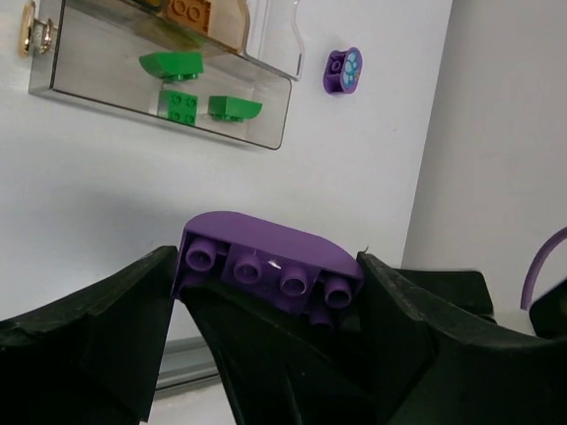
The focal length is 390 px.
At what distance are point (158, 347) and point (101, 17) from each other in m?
0.310

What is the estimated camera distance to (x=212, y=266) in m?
0.122

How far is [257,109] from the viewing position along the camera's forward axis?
421 mm

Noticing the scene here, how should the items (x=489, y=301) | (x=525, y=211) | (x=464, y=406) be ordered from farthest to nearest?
(x=525, y=211), (x=489, y=301), (x=464, y=406)

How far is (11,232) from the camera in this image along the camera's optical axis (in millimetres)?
306

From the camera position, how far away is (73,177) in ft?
1.091

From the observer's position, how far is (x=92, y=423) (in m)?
0.084

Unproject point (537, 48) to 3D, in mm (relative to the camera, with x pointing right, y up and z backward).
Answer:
(457, 294, -693)

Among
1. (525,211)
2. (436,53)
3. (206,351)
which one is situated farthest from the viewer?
(436,53)

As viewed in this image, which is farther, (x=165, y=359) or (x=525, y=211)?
(x=525, y=211)

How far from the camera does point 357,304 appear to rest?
0.138 m

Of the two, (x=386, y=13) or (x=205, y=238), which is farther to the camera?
(x=386, y=13)

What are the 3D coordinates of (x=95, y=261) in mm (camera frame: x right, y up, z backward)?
(-175, -46, -356)

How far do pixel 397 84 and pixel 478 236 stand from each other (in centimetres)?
32.3

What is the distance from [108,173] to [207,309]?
0.274 metres

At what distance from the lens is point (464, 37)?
0.792 metres

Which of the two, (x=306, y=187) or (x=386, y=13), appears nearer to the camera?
(x=306, y=187)

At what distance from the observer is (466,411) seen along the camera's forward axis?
0.205 ft

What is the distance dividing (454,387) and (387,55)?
2.138ft

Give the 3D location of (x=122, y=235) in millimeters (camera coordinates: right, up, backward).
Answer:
(-155, -22, -371)

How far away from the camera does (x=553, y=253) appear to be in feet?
2.102

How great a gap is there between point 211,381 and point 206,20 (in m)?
0.413

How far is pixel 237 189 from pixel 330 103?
201 mm
